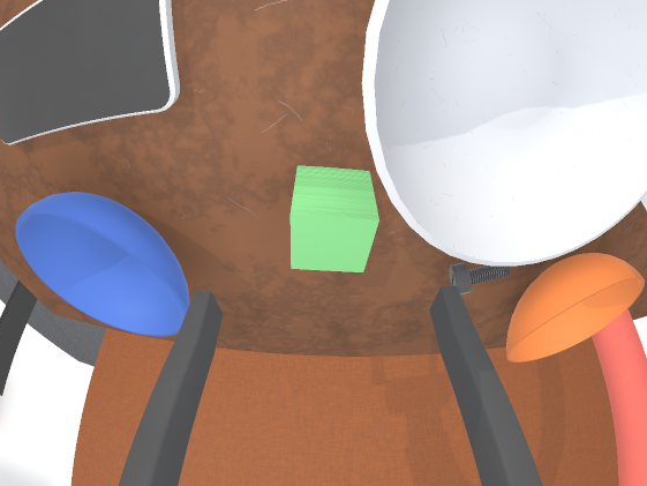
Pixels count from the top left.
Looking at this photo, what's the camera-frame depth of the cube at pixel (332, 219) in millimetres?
Around 117 mm.
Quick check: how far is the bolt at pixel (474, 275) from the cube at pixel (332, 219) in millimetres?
Approximately 130 mm.
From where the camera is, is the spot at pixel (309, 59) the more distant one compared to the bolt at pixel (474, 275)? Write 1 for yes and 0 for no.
0
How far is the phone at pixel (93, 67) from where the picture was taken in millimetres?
Estimated at 82 mm.
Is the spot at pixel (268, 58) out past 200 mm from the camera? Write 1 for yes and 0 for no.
0
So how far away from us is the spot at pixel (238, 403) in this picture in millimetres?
Roughly 432 mm from the viewpoint.
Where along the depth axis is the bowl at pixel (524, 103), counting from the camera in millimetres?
100 mm.
